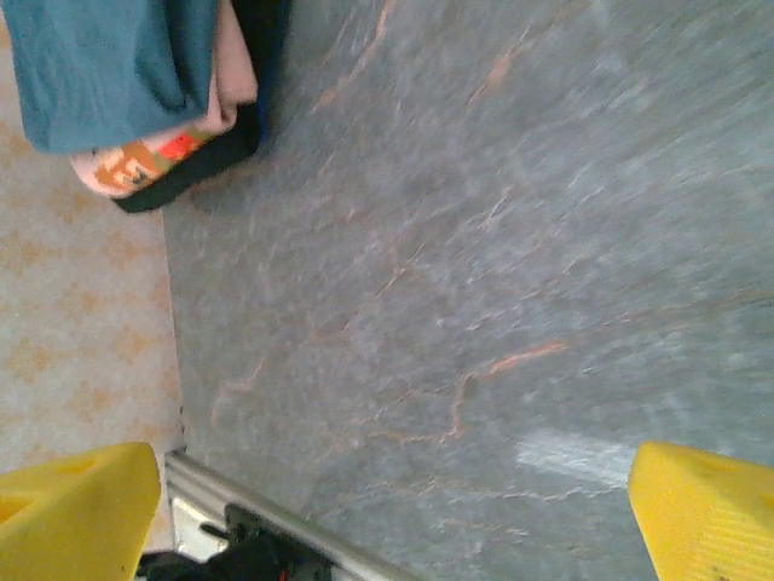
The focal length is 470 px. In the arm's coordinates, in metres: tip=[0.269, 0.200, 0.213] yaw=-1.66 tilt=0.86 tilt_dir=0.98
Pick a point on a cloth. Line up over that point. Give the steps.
Cloth: pixel (111, 73)
Going straight down, the gripper lands at: (676, 336)
Gap right in the picture: about -0.359 m
Gap up in the picture: about 0.180 m
Picture right, in the arm's axes = (cos(yaw), sin(yaw)) = (cos(-1.66), sin(-1.66)) = (-0.089, -0.996)
Picture up, in the arm's axes = (-sin(yaw), cos(yaw)) = (0.996, -0.089)
Move = gap right * picture right + gap up * picture up = -0.359 * (-0.089, -0.996) + 0.180 * (0.996, -0.089) = (0.211, 0.342) m
Goal = tip + move = (0.269, 0.200) + (0.211, 0.342) = (0.480, 0.542) m
Length of the move = sqrt(0.211^2 + 0.342^2) = 0.402 m
Lined up already (within 0.02 m)? 0.402 >= 0.02, so no
